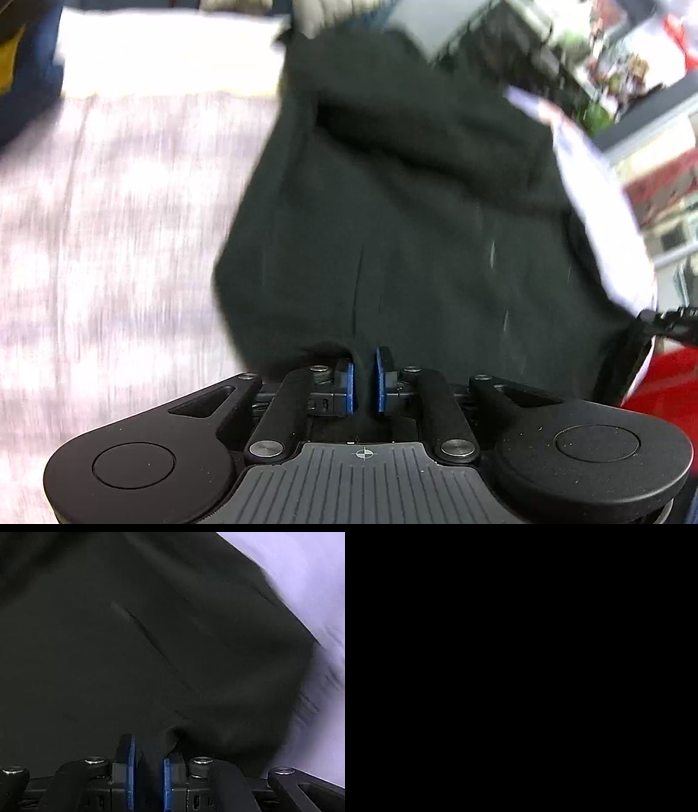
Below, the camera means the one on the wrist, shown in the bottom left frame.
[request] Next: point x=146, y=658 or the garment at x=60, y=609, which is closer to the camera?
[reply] point x=146, y=658
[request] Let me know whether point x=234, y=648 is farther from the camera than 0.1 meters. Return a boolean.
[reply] true
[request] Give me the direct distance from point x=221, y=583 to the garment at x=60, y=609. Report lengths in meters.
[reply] 0.154 meters
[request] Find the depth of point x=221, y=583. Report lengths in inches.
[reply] 9.5 inches
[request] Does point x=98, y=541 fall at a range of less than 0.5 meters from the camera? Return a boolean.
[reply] true
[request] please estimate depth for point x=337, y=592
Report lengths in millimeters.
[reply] 217 millimeters
